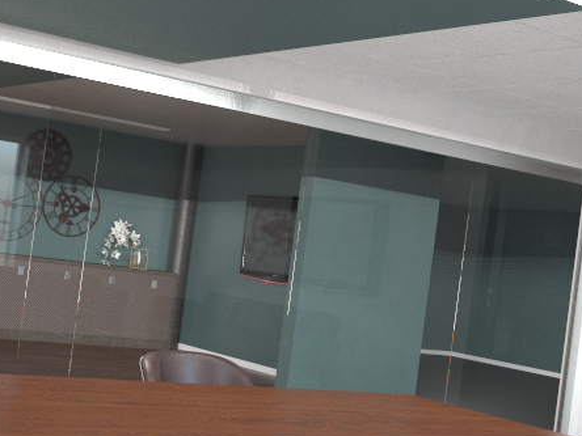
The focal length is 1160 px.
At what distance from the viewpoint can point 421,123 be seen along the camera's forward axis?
22.7ft

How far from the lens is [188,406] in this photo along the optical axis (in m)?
3.01

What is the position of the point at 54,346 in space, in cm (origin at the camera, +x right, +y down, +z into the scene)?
(-117, 64, 577)

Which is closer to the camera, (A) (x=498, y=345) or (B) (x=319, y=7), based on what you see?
(B) (x=319, y=7)

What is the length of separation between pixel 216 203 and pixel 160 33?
134 centimetres

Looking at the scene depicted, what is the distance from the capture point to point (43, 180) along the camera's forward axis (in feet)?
18.7

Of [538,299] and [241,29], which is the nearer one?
[241,29]

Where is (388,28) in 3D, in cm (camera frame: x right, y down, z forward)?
(37, -72, 439)

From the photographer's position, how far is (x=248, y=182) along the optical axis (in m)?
6.36

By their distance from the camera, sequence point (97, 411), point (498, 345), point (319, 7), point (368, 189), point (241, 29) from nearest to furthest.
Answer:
point (97, 411) < point (319, 7) < point (241, 29) < point (368, 189) < point (498, 345)

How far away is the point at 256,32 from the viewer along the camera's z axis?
15.8ft

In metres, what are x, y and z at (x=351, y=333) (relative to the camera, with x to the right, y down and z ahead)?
(0.36, 0.68, 6.80)

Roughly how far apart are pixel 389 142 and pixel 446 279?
3.19 ft

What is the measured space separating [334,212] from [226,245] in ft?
2.45

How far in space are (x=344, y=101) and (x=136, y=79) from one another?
1262mm

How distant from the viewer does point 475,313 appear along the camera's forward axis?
290 inches

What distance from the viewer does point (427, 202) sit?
7.09 meters

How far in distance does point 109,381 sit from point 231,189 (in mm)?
3049

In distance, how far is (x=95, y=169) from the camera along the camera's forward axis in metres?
5.85

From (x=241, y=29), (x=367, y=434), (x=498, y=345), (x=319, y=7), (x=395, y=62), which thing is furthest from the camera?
(x=498, y=345)

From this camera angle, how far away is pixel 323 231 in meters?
6.66

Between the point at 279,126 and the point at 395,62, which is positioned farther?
the point at 279,126

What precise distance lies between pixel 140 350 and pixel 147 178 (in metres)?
0.89
